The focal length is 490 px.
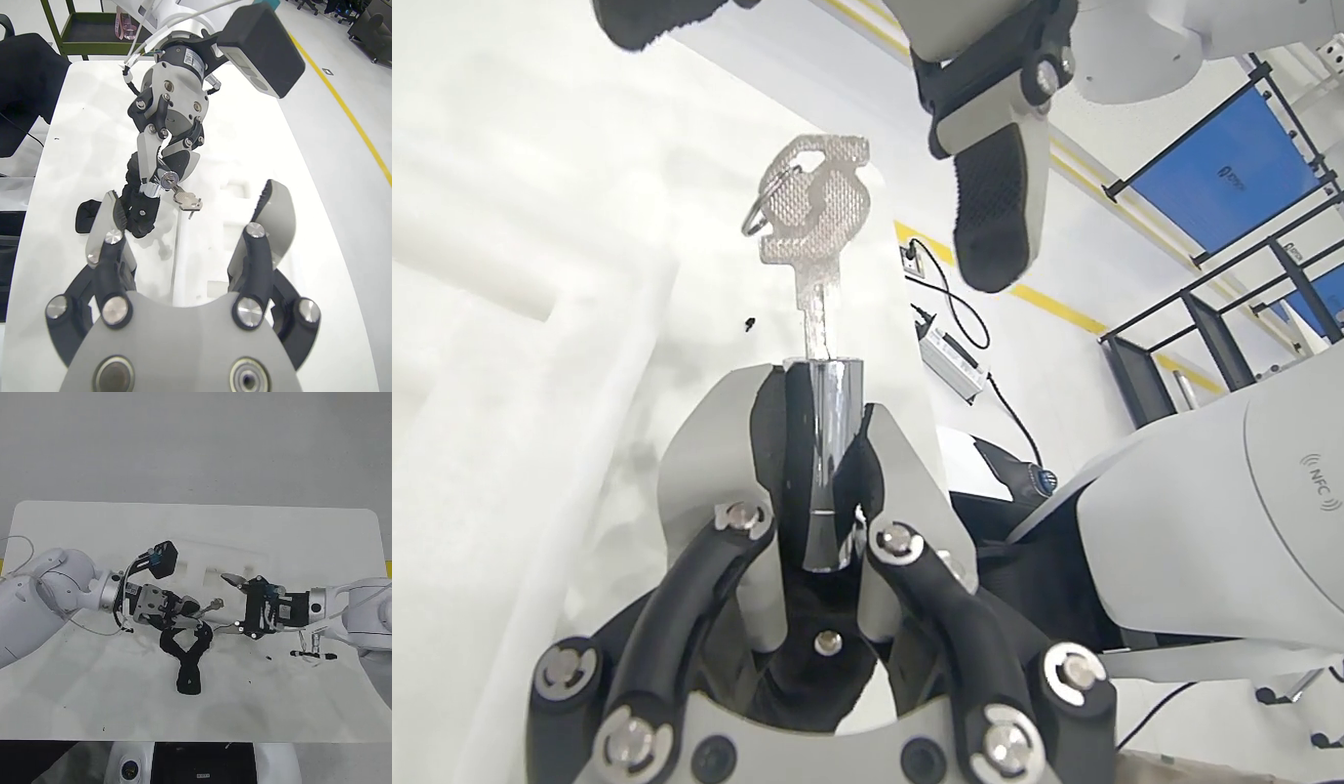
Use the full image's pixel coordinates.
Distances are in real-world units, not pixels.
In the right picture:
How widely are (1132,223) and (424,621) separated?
13.927 ft

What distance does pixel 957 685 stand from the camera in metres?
0.063

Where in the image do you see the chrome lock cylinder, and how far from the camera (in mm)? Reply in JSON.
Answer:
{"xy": [831, 471], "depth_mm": 105}

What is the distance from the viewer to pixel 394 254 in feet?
0.652

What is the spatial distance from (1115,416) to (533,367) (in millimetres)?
2303

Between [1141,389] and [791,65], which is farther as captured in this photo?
[1141,389]

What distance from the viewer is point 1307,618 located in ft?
1.105

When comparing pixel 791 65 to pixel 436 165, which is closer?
pixel 436 165

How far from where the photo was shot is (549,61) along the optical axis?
0.355 metres

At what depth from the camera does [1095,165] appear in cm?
364.8

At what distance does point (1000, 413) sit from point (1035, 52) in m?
1.573

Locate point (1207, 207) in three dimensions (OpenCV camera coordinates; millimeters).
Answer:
(2484, -1349, 3746)

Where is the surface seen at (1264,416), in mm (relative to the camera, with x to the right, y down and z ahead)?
(294, 18, 377)

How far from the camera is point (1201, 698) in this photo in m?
1.664

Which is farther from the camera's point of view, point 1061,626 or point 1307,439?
point 1061,626

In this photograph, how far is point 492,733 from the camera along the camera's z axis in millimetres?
137

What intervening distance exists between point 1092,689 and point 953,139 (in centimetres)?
15.0

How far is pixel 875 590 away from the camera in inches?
3.24

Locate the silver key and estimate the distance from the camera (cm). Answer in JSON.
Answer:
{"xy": [810, 214], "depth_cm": 11.0}
